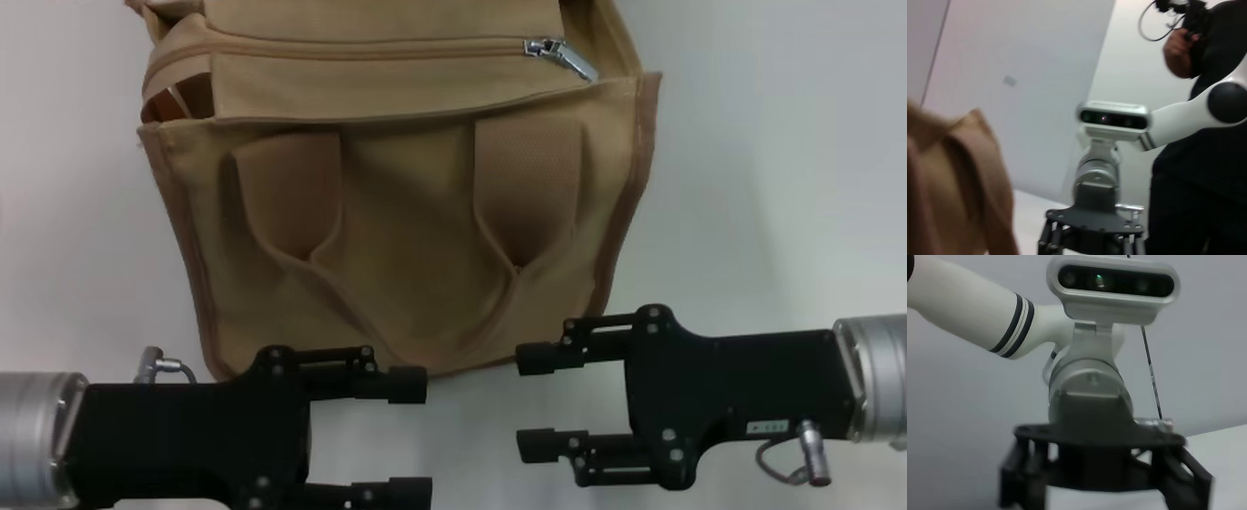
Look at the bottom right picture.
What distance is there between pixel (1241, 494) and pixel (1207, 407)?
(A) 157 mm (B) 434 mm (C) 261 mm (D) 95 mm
(C)
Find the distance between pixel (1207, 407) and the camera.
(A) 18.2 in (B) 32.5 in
(B)
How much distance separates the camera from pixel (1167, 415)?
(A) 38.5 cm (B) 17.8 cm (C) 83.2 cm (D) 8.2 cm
(C)
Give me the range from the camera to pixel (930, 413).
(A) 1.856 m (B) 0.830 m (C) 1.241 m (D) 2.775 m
(B)
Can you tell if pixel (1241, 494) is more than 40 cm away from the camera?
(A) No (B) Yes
(B)
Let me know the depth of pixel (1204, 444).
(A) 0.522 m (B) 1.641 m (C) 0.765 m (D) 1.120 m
(C)
